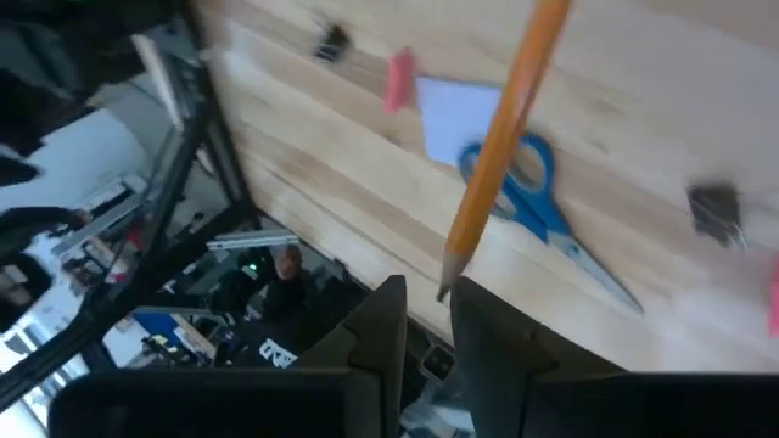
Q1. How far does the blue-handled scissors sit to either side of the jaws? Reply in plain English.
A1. The TCP must translate sideways to align with the blue-handled scissors, by 10.0 centimeters right.

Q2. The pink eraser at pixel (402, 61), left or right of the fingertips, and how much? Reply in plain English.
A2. Measured left/right from the fingertips, the pink eraser at pixel (402, 61) sits 0.3 centimeters left.

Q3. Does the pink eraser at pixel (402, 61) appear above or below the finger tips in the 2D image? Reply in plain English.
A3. In the 2D image, the pink eraser at pixel (402, 61) is above the finger tips.

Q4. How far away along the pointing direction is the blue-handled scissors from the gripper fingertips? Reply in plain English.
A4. The gripper's remaining advance to be level with the blue-handled scissors is 19.4 centimeters.

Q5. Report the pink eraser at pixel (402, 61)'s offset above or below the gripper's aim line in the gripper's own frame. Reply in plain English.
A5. The TCP, moving up or down in the tool frame to center on the pink eraser at pixel (402, 61), needs to go 6.4 centimeters up.

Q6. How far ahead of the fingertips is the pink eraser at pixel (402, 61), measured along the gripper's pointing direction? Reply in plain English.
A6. Along the gripper's pointing direction, the pink eraser at pixel (402, 61) lies ahead of the fingertips by 21.8 centimeters.

